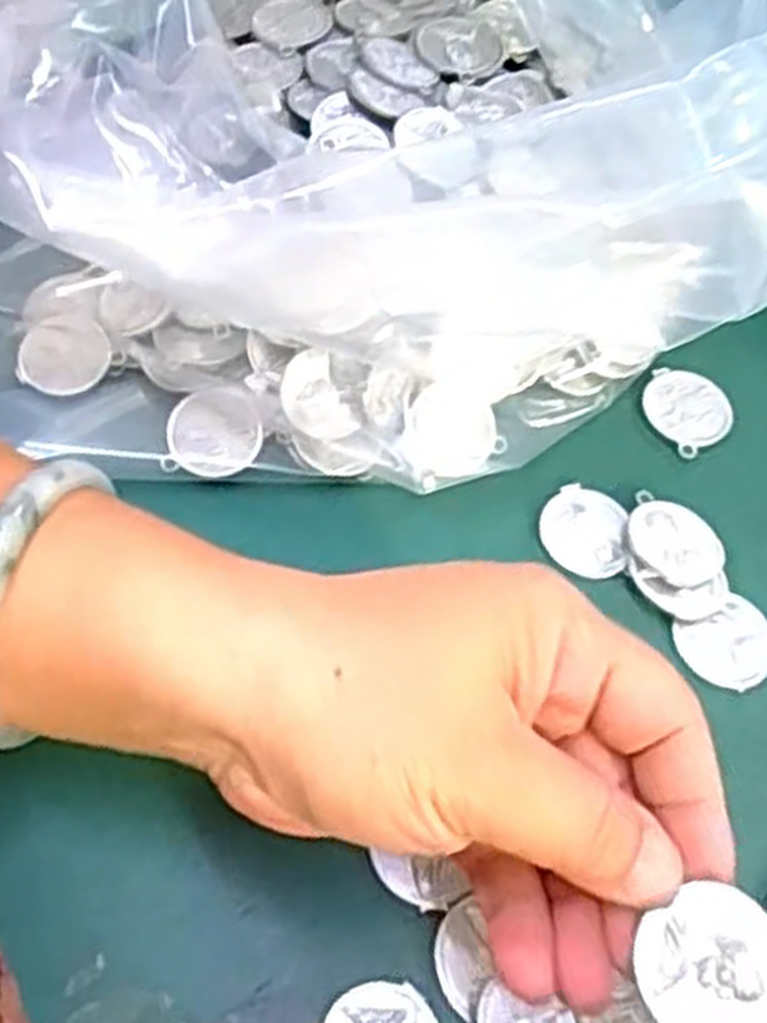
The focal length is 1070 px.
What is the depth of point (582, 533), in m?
0.334
